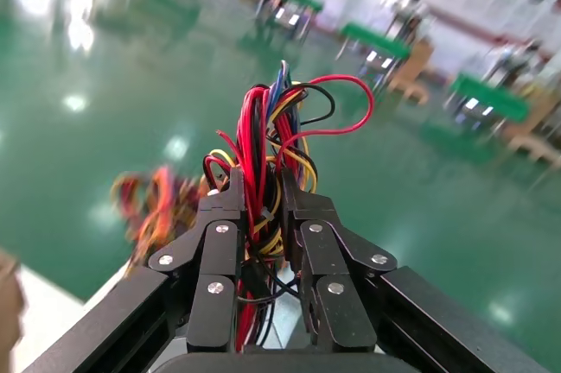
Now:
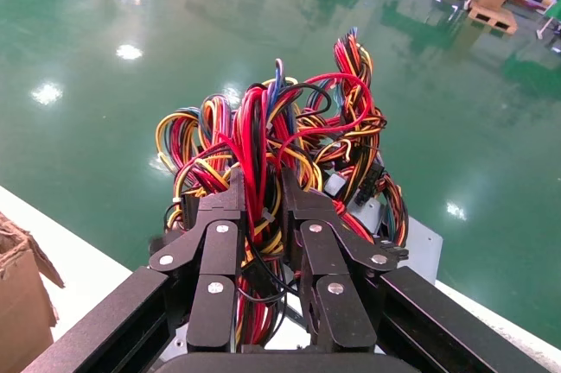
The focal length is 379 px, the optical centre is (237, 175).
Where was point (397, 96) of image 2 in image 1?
[328, 153]
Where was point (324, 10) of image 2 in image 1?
[266, 75]
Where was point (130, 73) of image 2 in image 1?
[79, 124]
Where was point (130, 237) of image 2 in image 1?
[72, 283]
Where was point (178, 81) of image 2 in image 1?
[126, 133]
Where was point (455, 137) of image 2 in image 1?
[378, 192]
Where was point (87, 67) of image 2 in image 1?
[37, 117]
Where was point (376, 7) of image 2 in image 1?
[311, 74]
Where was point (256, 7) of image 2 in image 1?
[203, 68]
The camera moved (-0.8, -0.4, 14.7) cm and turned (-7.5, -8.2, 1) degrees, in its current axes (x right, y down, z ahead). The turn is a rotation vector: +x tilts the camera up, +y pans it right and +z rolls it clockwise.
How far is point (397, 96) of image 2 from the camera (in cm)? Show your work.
Same point in image 1: (328, 153)
Lens distortion: small
Corrected for the turn = (328, 153) rotated by (7.5, 8.2, -1) degrees = (389, 98)
Parallax in x = 389 − 397 = -8 px, too small to triangulate
Depth ≈ 290.6 cm
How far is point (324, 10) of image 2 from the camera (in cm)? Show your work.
Same point in image 1: (266, 75)
Lens distortion: small
Corrected for the turn = (266, 75) rotated by (7.5, 8.2, -1) degrees = (322, 16)
Parallax in y = 16 − 10 = 6 px, too small to triangulate
Depth ≈ 384.1 cm
